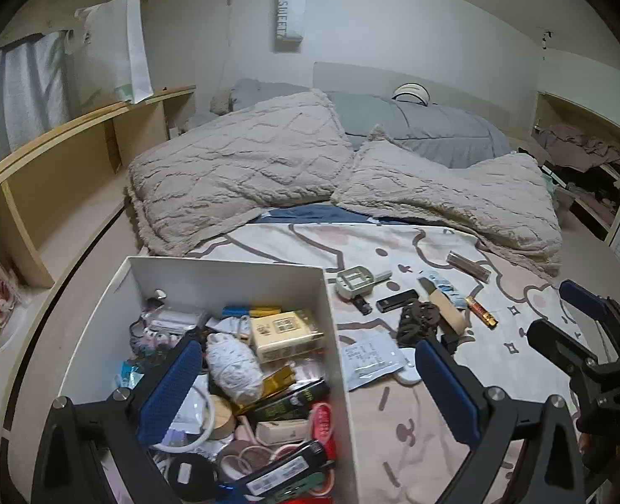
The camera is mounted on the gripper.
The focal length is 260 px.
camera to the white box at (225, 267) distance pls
297 millimetres.
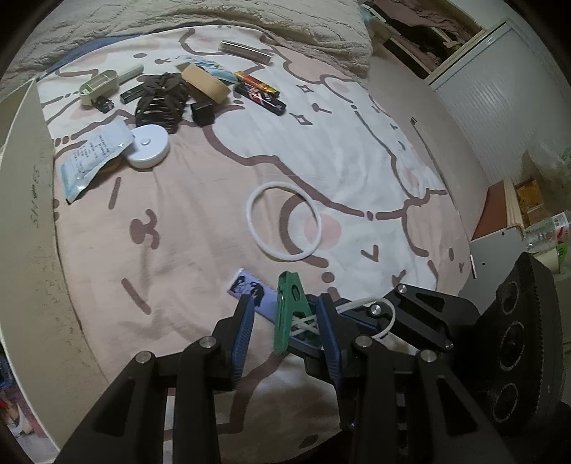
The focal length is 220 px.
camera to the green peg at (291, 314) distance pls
123 millimetres.
